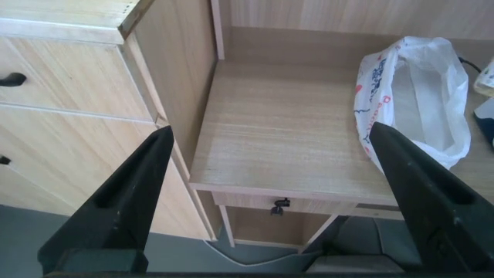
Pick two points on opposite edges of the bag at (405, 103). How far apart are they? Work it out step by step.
Real size ≈ 20.1 cm
Endpoints: (354, 106), (465, 101)
Size in the image = sqrt((465 - 354)^2 + (106 - 101)^2) = 111 px
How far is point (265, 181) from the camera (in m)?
0.432
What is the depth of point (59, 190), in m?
0.724
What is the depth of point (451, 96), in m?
0.482
